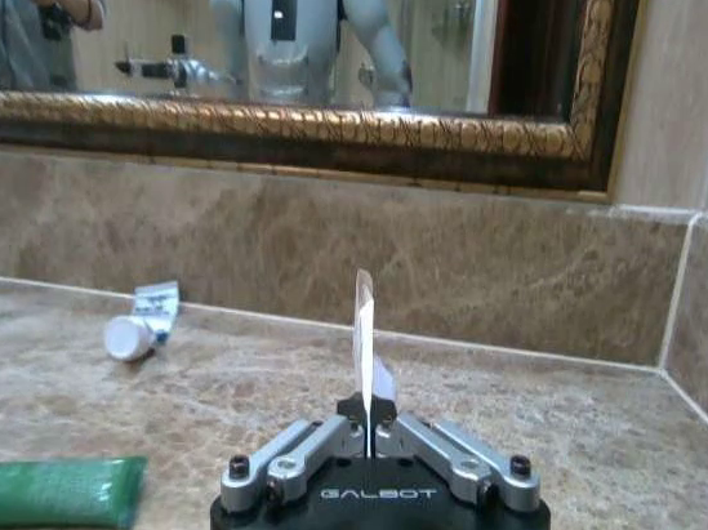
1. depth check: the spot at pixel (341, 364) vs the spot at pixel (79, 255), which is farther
The spot at pixel (79, 255)
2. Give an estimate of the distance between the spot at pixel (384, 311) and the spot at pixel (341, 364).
Approximately 8.2cm
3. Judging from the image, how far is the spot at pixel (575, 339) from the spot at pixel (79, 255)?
Approximately 58.4cm
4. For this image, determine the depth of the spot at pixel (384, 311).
Approximately 47.0cm
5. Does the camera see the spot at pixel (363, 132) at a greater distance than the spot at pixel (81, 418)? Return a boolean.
True
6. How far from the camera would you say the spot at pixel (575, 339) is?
Approximately 44.6cm
